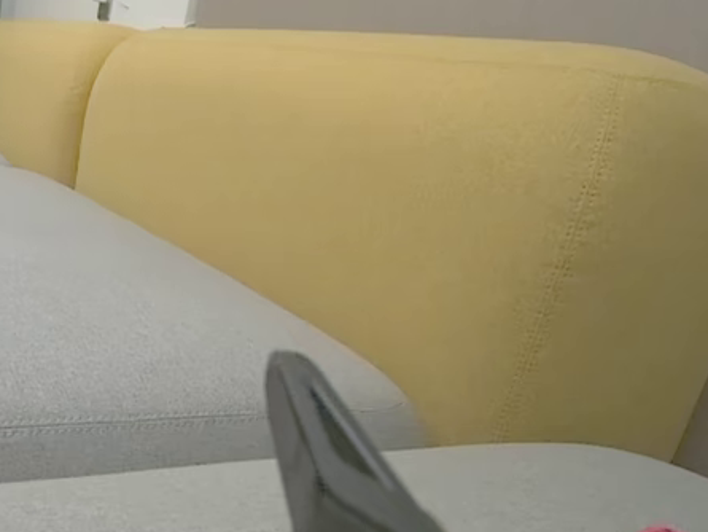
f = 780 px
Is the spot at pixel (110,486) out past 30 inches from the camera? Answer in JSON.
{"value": false}
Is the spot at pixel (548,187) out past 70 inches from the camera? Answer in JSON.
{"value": false}
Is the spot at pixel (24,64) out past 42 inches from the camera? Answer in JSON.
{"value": true}
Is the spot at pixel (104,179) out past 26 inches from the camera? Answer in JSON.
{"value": true}
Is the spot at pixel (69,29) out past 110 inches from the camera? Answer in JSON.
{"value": false}
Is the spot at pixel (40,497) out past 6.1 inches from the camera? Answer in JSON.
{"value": true}
